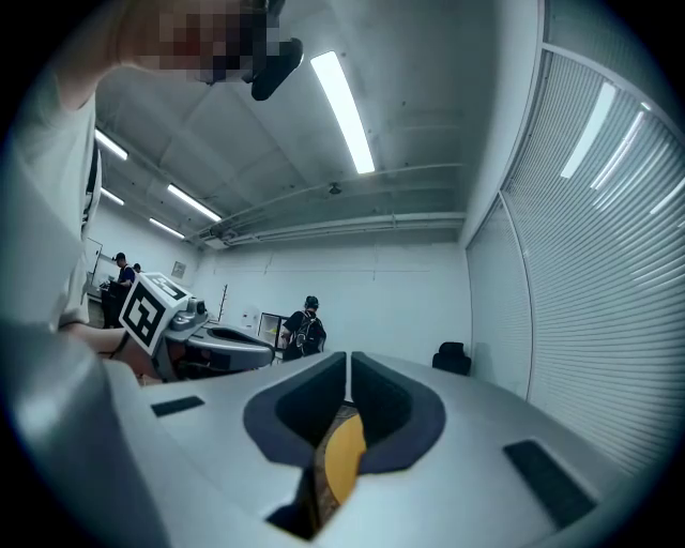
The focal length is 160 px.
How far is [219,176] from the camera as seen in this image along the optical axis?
2868 millimetres

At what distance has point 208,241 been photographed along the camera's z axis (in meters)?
4.20

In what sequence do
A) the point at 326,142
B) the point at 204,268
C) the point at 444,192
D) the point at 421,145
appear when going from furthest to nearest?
1. the point at 204,268
2. the point at 444,192
3. the point at 326,142
4. the point at 421,145

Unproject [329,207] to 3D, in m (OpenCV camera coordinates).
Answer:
(-0.350, -1.426, 3.462)

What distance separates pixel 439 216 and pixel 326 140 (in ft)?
7.06

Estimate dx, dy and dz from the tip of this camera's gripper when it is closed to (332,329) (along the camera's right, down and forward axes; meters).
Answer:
(-0.206, 0.942, 2.554)

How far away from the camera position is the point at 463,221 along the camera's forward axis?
2.06m

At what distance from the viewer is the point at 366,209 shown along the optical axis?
315.1cm

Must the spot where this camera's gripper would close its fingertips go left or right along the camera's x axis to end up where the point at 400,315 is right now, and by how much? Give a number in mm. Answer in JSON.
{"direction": "right", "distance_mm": 870}

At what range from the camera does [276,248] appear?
382.8 cm

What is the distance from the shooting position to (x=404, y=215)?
2220 mm

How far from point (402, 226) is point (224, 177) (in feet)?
13.14

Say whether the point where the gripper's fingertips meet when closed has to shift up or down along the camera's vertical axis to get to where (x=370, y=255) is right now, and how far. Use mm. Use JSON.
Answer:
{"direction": "up", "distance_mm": 337}

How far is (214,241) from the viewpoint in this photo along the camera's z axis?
414.6 cm

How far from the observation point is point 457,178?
2.08 metres

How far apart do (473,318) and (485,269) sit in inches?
26.41

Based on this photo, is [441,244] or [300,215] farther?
[300,215]

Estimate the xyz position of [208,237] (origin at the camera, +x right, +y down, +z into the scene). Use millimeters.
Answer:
(-4156, -1029, 4009)

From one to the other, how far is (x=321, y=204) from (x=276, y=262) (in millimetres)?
1704

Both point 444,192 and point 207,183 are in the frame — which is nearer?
point 444,192

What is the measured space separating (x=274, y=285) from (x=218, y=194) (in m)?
2.88

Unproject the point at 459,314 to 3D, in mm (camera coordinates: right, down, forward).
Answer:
(1682, 635, 2038)

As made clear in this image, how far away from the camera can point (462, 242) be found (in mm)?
2164

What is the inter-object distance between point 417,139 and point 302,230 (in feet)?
8.27

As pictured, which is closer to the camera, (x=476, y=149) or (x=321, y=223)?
(x=476, y=149)

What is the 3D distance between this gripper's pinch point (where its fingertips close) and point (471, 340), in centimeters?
241.6

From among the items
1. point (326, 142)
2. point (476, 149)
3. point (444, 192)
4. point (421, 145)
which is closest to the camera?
point (476, 149)
